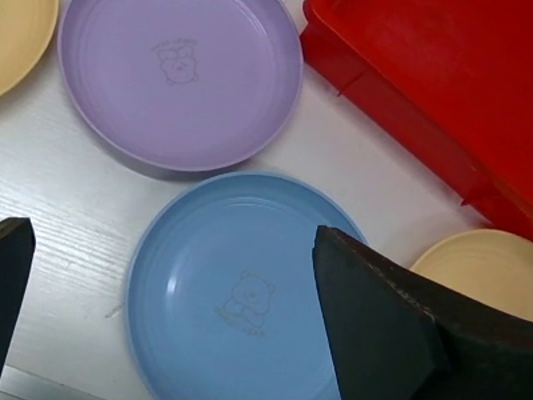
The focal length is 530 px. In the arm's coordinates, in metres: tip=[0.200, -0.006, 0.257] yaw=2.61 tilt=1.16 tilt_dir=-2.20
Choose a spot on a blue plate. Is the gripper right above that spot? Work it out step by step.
Blue plate: pixel (227, 338)
Spot straight below the gripper: (110, 285)
Error right in the picture ≈ 0.088 m
Error up in the picture ≈ -0.037 m
Picture right, in the arm's axes = (cos(yaw), sin(yaw)) = (cos(2.61), sin(2.61)) = (-0.862, 0.507)
Picture up, in the arm's axes = (-sin(yaw), cos(yaw)) = (-0.507, -0.862)
Move = error right * picture right + error up * picture up = 0.088 * (-0.862, 0.507) + (-0.037) * (-0.507, -0.862) = (-0.057, 0.077) m
Goal = tip + move = (0.200, -0.006) + (-0.057, 0.077) = (0.143, 0.071) m
Distance to move = sqrt((-0.057)^2 + 0.077^2) = 0.096 m
Lined up (within 0.02 m)? 0.096 >= 0.02, so no
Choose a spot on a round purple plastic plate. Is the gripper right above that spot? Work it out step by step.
Round purple plastic plate: pixel (180, 44)
Spot straight below the gripper: (110, 285)
Error right in the picture ≈ 0.048 m
Error up in the picture ≈ 0.200 m
Picture right, in the arm's axes = (cos(yaw), sin(yaw)) = (cos(2.61), sin(2.61)) = (-0.862, 0.507)
Picture up, in the arm's axes = (-sin(yaw), cos(yaw)) = (-0.507, -0.862)
Move = error right * picture right + error up * picture up = 0.048 * (-0.862, 0.507) + 0.200 * (-0.507, -0.862) = (-0.143, -0.148) m
Goal = tip + move = (0.200, -0.006) + (-0.143, -0.148) = (0.057, -0.154) m
Distance to move = sqrt((-0.143)^2 + (-0.148)^2) = 0.206 m
Lined up (within 0.02 m)? 0.206 >= 0.02, so no
